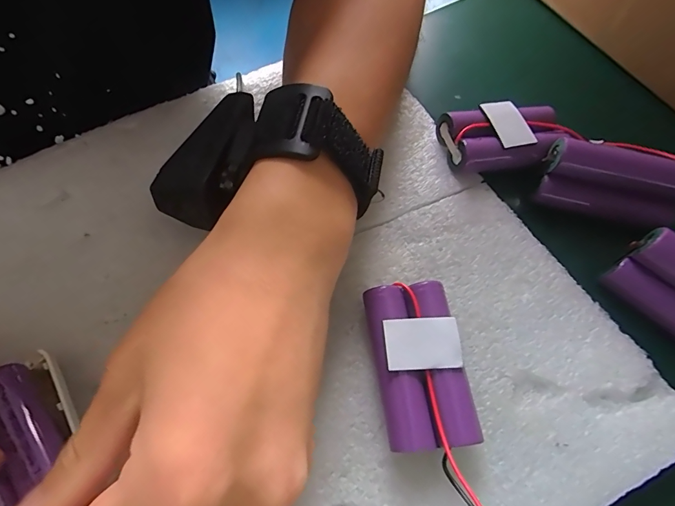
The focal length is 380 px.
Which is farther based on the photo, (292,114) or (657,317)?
(657,317)

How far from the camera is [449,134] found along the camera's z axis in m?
0.209

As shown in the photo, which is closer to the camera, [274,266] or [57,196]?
[274,266]

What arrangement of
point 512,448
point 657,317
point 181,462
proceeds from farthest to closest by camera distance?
point 657,317, point 512,448, point 181,462

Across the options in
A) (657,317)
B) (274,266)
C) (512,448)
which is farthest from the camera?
(657,317)

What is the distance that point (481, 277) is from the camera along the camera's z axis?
0.621ft

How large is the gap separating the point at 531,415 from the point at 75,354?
202 mm

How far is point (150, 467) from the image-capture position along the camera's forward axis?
8.9cm

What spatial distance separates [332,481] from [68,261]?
0.542 feet

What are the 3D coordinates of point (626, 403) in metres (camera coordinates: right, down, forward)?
(0.119, 0.062, 0.166)

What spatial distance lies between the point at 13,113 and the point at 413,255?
0.781ft

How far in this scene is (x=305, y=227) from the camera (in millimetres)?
136

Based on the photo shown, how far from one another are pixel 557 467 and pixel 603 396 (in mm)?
37

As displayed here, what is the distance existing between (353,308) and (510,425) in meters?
0.080

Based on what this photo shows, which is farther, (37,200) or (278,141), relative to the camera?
(37,200)

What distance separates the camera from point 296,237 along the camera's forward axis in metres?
0.132

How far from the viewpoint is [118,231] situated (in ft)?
0.626

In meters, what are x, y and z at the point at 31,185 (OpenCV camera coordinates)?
(-0.169, -0.037, 0.197)

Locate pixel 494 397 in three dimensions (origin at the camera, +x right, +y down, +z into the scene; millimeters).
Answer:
(66, 61, 166)

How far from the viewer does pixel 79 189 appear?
0.198 m

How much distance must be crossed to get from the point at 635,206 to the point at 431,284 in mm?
119

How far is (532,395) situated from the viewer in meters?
0.168

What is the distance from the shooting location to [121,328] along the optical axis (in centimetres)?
17.3
